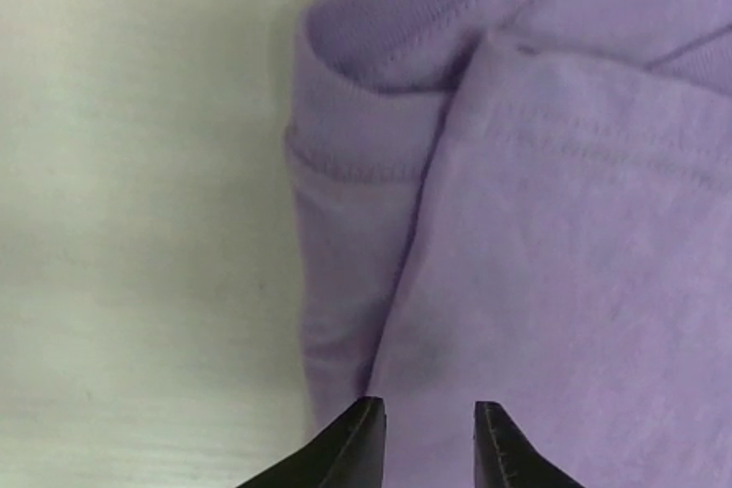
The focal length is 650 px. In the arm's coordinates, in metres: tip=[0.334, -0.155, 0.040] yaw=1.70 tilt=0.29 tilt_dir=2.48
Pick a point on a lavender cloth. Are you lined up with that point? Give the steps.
Lavender cloth: at (646, 195)
Spot straight below the gripper: (409, 346)
Gap right in the picture ≈ 0.059 m
Gap up in the picture ≈ 0.037 m
Picture right, in the arm's axes = (cos(yaw), sin(yaw)) = (cos(1.70), sin(1.70)) = (-0.129, 0.992)
Picture up, in the arm's axes = (-sin(yaw), cos(yaw)) = (-0.992, -0.129)
Move = gap right * picture right + gap up * picture up = 0.059 * (-0.129, 0.992) + 0.037 * (-0.992, -0.129) = (-0.044, 0.054) m
Goal = tip + move = (0.334, -0.155) + (-0.044, 0.054) = (0.290, -0.101) m
Distance to move = sqrt((-0.044)^2 + 0.054^2) = 0.070 m
Lined up (within 0.02 m)? 0.070 >= 0.02, so no
